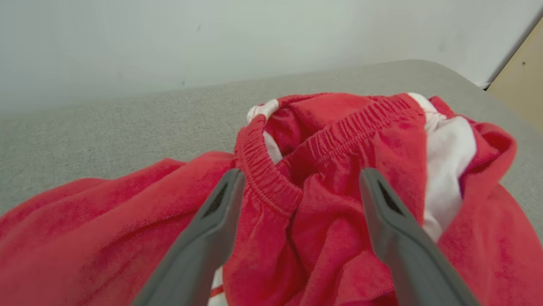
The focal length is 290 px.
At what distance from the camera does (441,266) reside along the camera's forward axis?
2.56 inches

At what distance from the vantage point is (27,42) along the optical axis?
343 millimetres

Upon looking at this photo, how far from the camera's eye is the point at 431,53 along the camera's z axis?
763 millimetres

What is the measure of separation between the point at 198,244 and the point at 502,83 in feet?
4.67

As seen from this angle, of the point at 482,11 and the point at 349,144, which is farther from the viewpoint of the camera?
the point at 482,11

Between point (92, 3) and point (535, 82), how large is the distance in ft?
4.27

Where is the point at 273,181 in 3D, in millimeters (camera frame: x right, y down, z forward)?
(1, 13, 139)

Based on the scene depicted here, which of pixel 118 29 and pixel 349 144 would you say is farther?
pixel 118 29

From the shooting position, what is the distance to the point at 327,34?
0.55m

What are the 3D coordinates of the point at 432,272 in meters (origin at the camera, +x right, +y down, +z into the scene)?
(0.037, 0.027, 0.065)

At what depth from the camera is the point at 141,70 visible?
0.43 m

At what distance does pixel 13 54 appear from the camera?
1.131ft

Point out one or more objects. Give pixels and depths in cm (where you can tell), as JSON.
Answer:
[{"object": "red cloth", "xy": [331, 236]}, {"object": "elastic waistband", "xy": [271, 178], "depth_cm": 13.9}]

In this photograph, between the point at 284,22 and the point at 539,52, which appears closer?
the point at 284,22

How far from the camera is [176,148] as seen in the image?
0.27 meters

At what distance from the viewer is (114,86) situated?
0.43 m

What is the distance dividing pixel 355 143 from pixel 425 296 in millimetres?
82

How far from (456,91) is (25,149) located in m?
0.58
